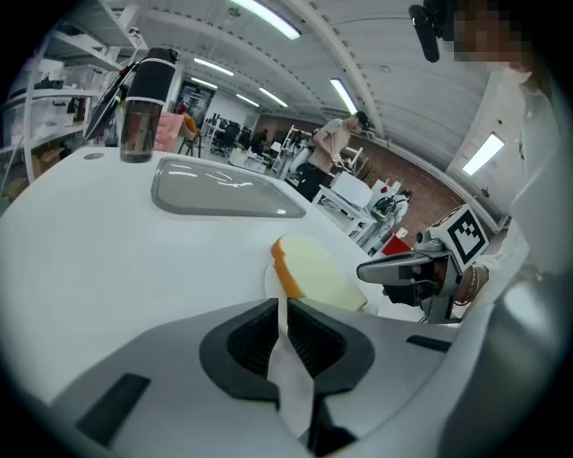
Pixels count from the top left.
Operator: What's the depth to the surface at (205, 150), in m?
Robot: 3.417 metres or so.
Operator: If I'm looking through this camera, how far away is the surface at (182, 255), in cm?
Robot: Estimated at 12.5 centimetres.
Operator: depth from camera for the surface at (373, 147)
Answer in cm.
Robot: Around 305.2 centimetres.
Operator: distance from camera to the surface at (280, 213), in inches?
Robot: Close to 12.0 inches.
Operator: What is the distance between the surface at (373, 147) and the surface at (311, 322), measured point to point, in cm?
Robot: They're about 454.2 centimetres apart.
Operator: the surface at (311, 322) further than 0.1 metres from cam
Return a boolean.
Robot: False
